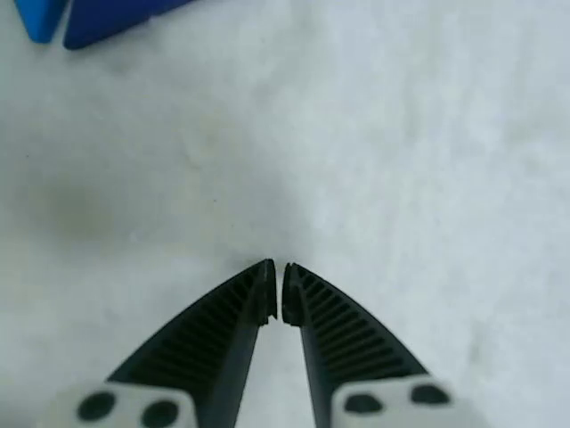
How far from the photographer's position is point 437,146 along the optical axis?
0.113 metres

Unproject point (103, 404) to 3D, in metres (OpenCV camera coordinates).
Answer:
(-0.031, 0.034, 0.071)

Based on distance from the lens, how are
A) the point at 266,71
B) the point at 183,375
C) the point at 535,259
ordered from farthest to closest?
the point at 535,259
the point at 266,71
the point at 183,375

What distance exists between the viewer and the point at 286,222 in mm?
122

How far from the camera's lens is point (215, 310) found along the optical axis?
0.329 feet

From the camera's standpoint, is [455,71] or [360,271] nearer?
[455,71]

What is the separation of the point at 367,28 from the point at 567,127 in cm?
6.2

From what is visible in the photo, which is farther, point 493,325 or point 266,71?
point 493,325

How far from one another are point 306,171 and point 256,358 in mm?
69

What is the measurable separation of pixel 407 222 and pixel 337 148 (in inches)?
1.25

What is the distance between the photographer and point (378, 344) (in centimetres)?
8.9

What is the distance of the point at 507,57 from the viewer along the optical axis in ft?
0.343

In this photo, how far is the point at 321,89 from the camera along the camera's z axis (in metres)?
0.107

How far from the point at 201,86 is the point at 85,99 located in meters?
0.032

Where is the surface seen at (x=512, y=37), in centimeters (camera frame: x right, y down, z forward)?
(5.9, -4.3, 10.3)

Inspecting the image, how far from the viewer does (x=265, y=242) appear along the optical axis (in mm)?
124

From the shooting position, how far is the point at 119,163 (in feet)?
0.379

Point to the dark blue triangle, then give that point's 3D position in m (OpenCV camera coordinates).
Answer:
(117,18), at (-0.039, -0.046, 0.098)
